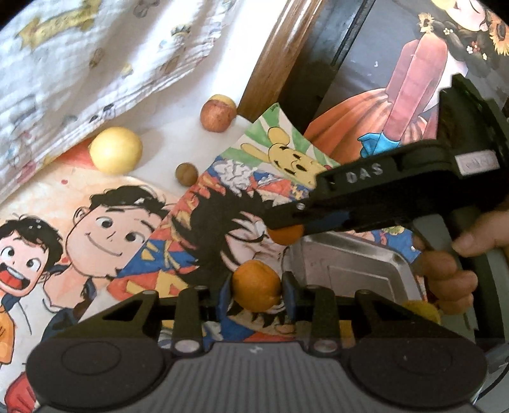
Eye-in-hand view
**Is the metal tray @ 350,263 closer to the image's left edge than to its right edge?
[A] no
[B] yes**
A

**Wedging a spacer between the yellowish fruit @ 427,309 and the yellow round fruit @ 115,155, should it be placed just left or right of the yellow round fruit @ 115,155 in the image?
[A] right
[B] left**
A

**Does the smaller orange @ 284,236 sit sideways between the small brown fruit @ 187,174 and the image's left edge?
[A] no
[B] yes**
A

**Moving the yellowish fruit @ 427,309 which way, right or left, would make it less off-centre in the picture?
[A] right
[B] left**
B

**In a frame centered on the red apple with image x pointing right, is the x coordinate of the yellow round fruit @ 115,155 negative or positive?
[A] negative
[B] positive**
A

**An arrow in the image starts at the small brown fruit @ 187,174 and ends at the smaller orange @ 284,236. Ignoring vertical movement, which way does it point, right or left?
[A] right
[B] left**
A

